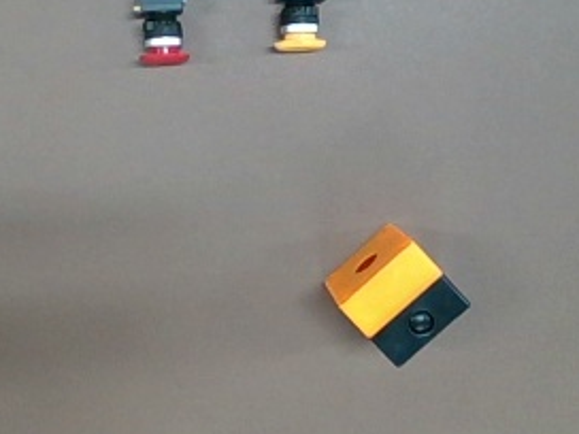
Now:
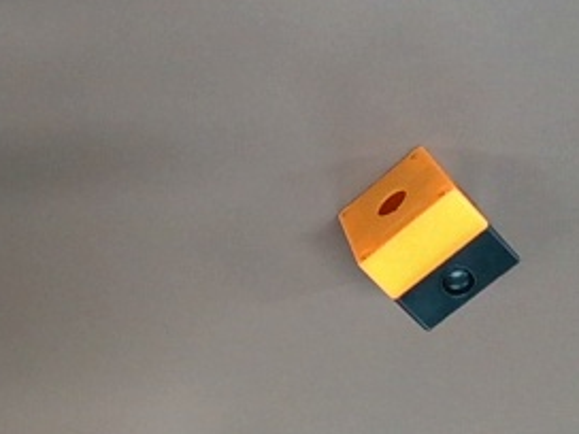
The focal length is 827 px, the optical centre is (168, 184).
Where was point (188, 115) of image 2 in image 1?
[201, 194]
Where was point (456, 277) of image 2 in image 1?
[420, 319]
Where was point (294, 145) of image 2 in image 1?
[287, 220]
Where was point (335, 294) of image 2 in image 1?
[323, 352]
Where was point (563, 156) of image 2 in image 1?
[505, 234]
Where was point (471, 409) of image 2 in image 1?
out of view
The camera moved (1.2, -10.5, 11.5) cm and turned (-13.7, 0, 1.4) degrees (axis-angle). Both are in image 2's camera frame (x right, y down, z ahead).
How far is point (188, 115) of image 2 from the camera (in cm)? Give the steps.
Match in image 1: (201, 194)
Lens distortion: small
Without the rotation = (201, 194) rotated by (13.7, 0, -1.4) degrees = (200, -8)
Parallax in y = -8 − 115 = -123 px
Pixels from centre = -8 − 184 = -192 px
Depth = (focal length × move down − pixels from centre × move ahead) / parallax = (827 × (-10.5) − (-192) × 11.5) / (-123) = (-8683.5 − (-2208)) / (-123) = -6475.5 / (-123) = 52.6 cm
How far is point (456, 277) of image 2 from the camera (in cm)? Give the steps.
Match in image 1: (420, 319)
Lens distortion: small
Without the rotation = (420, 319) rotated by (13.7, 0, -1.4) degrees = (418, 114)
Parallax in y = 114 − 277 = -163 px
Pixels from centre = 114 − 184 = -70 px
Depth = (focal length × move down − pixels from centre × move ahead) / parallax = (827 × (-10.5) − (-70) × 11.5) / (-163) = (-8683.5 − (-805)) / (-163) = -7878.5 / (-163) = 48.3 cm
